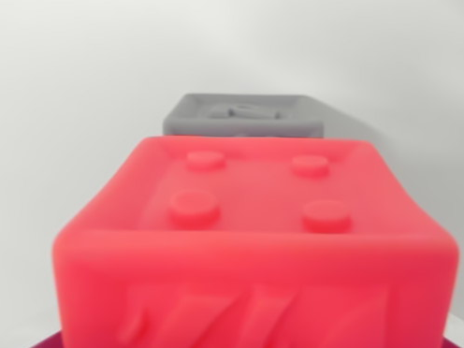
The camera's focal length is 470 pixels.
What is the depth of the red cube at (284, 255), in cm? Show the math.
Real size ≈ 5.7 cm
Edges: (54, 255), (456, 255)
Apparent size = 456 − 54 = 402 px
Depth = focal length × real size ÷ apparent size = 470 × 5.7 ÷ 402 = 6.7 cm
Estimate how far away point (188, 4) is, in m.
0.196
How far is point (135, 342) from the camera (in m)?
0.071
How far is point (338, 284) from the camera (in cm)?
6.8
